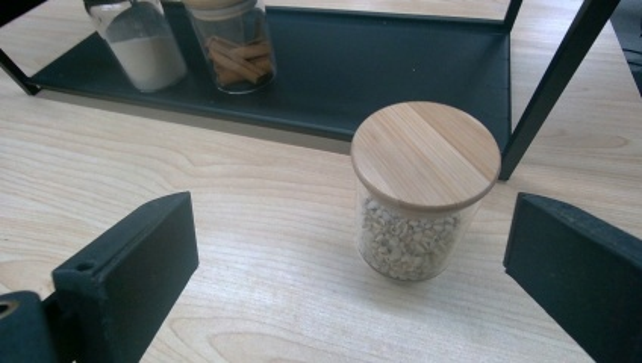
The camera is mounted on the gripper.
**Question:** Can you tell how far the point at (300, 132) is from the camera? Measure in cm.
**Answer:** 27.4

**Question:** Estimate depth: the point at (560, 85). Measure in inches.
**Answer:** 6.5

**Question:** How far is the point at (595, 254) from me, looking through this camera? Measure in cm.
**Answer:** 6.6

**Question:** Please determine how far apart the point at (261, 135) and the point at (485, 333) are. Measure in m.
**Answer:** 0.212

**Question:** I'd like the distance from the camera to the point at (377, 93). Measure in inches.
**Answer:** 11.2

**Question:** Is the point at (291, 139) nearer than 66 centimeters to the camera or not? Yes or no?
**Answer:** Yes.

